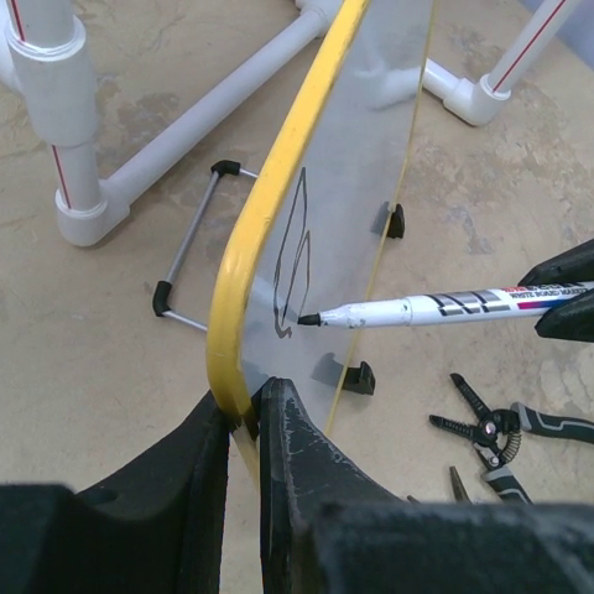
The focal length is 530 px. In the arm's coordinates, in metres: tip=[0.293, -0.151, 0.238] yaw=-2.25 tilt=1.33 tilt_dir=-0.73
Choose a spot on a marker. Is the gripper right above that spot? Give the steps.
Marker: pixel (516, 302)
Spot straight below the gripper: (254, 388)
Offset right in the image ≈ 0.084 m
Offset up in the image ≈ 0.032 m
Image right, in the arm's axes = (cos(yaw), sin(yaw)) = (cos(-2.25), sin(-2.25)) = (-0.628, -0.778)
Image up, in the arm's axes = (-sin(yaw), cos(yaw)) = (0.778, -0.628)
Move = offset right × image right + offset up × image up = 0.084 × (-0.628, -0.778) + 0.032 × (0.778, -0.628) = (-0.028, -0.085) m
Target = tip + move = (0.293, -0.151) + (-0.028, -0.085) = (0.265, -0.236) m
Length of the move = √((-0.028)² + (-0.085)²) = 0.089 m
Lined up (within 0.02 m)? 0.089 ≥ 0.02, so no
